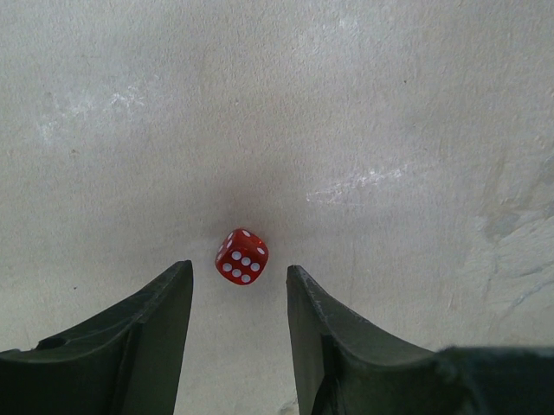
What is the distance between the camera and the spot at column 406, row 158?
16.0 cm
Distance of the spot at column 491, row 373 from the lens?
3.2 cm
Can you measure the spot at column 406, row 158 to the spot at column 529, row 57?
5.8 cm
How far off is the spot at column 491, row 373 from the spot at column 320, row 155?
12.9 cm
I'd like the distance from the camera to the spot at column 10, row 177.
15.2 cm
